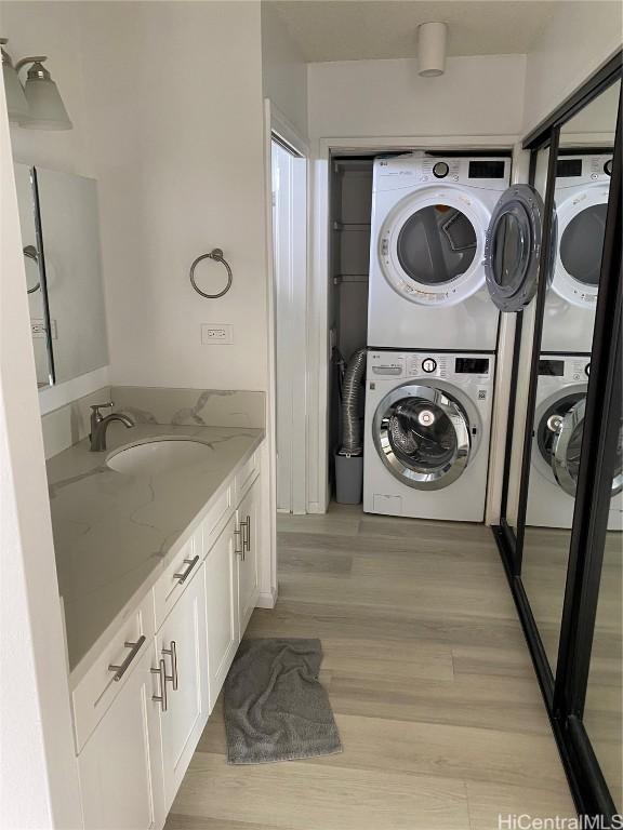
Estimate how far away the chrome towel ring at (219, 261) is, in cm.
266.0
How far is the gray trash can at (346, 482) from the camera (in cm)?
412.1
